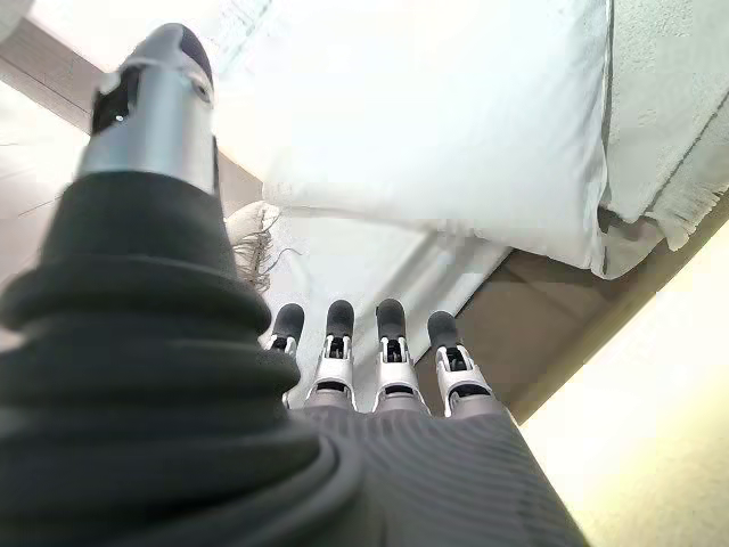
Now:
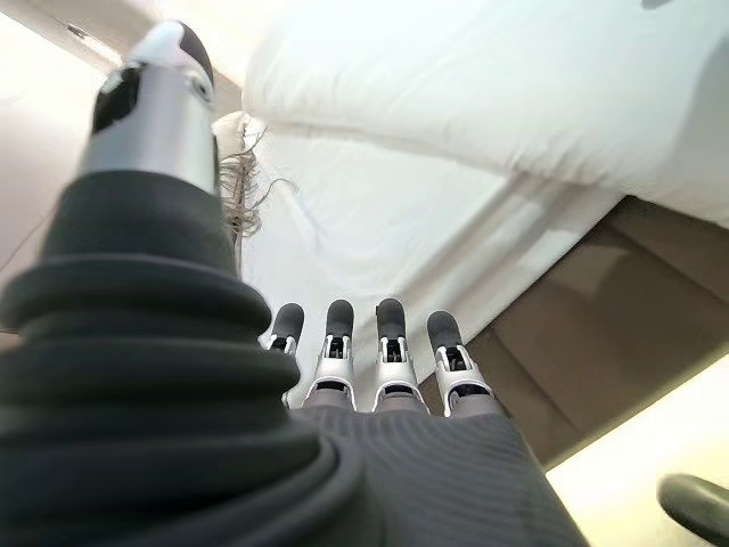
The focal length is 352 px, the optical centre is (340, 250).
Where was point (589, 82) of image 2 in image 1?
[478, 166]
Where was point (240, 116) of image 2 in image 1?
[261, 205]
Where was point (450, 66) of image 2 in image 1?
[401, 160]
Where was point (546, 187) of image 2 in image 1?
[470, 234]
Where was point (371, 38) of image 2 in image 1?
[353, 145]
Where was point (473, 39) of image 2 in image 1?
[413, 144]
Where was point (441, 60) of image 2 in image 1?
[395, 157]
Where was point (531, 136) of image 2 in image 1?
[450, 199]
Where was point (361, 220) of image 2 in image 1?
[347, 269]
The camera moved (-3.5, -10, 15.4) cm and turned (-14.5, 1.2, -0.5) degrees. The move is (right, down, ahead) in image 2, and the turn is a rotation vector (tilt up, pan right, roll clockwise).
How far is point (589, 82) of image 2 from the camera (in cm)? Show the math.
Match in image 1: (478, 166)
Lens distortion: too large to triangulate
Depth: about 34.1 cm
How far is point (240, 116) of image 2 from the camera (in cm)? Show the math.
Match in image 1: (261, 205)
Lens distortion: small
Without the rotation = (261, 205) rotated by (14.5, -1.2, 0.5) degrees = (248, 108)
Parallax in x = 248 - 240 = 8 px, too small to triangulate
Depth: about 165.5 cm
